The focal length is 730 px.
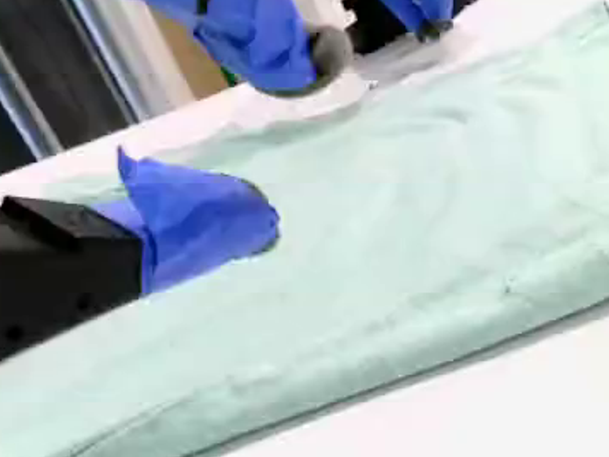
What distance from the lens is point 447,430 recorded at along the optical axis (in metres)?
0.145

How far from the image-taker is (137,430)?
0.175 meters

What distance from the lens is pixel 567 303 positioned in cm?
16.1

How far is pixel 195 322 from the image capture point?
227 mm

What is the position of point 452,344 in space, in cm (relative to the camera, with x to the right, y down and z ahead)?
(3.3, 2.9, 16.3)

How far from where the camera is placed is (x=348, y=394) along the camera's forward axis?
168 millimetres

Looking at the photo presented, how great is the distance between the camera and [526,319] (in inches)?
6.33

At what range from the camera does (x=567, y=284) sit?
0.535 feet

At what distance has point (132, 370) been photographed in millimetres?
215

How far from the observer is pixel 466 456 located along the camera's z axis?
137mm
